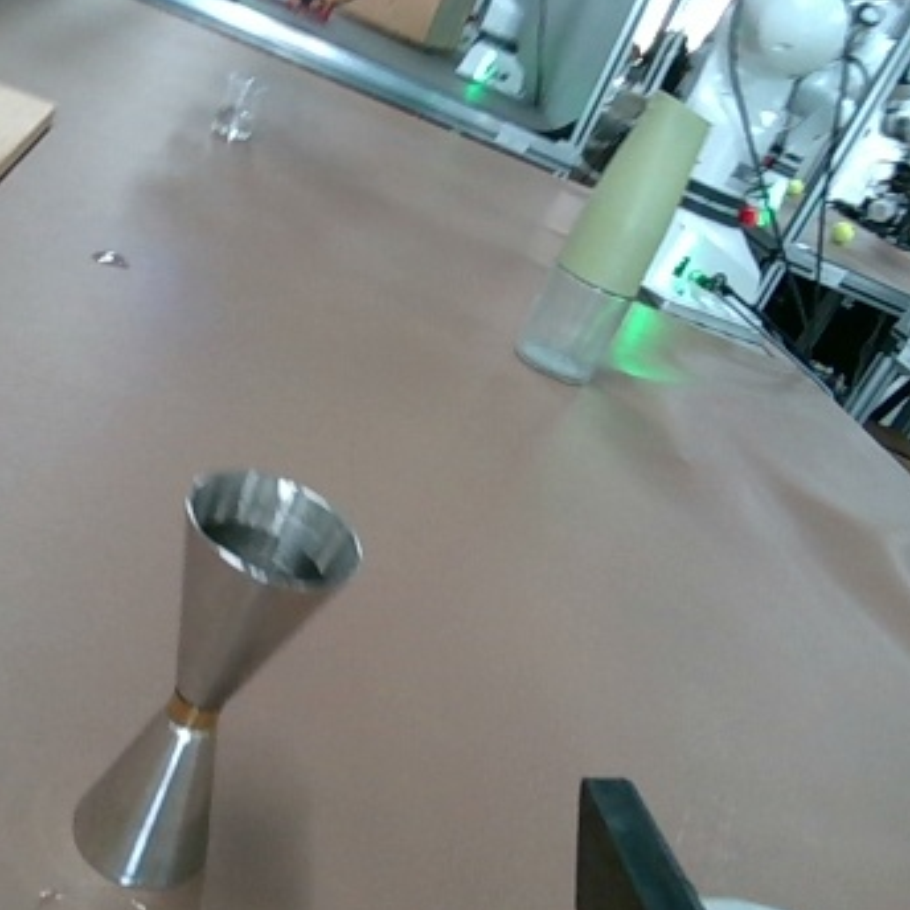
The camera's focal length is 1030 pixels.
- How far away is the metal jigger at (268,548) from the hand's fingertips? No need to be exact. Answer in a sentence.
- The gap between the jaw tips and the metal jigger is about 11 cm.
